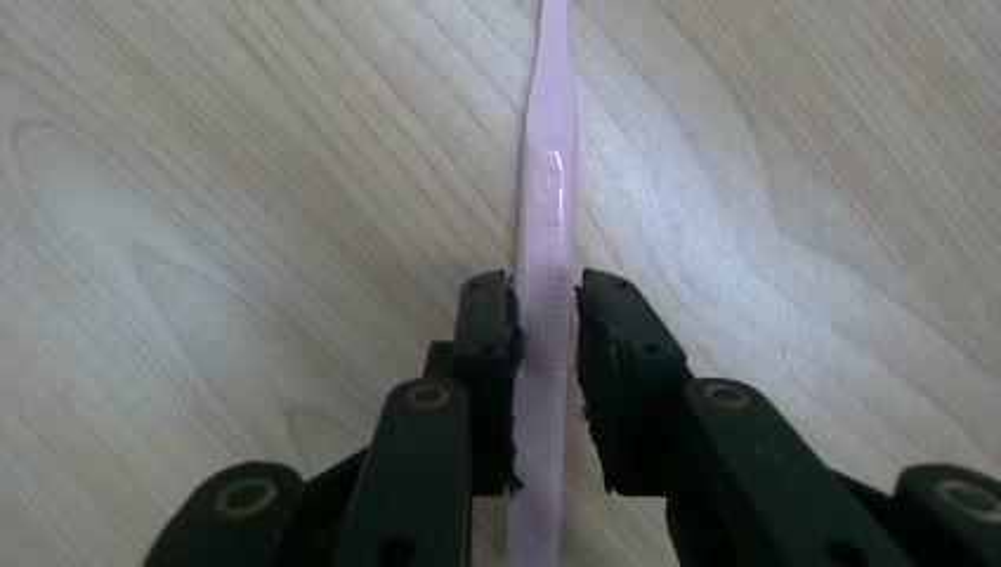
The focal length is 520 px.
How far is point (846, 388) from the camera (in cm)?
12.4
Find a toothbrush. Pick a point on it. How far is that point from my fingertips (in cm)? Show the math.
Where the fingertips would meet: pixel (540, 313), depth ≈ 11.2 cm
Toothbrush: pixel (546, 150), depth ≈ 12.0 cm
Ahead = object depth − fingertip depth = 12.0 − 11.2 = 0.8 cm
Right of the fingertips ≈ 0.2 cm
Down from the fingertips ≈ -3.8 cm
Distance = √(ahead² + right² + down²) = √(0.8² + 0.2² + (-3.8)²) = 3.9 cm
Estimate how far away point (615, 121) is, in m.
0.122
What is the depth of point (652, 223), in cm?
12.4
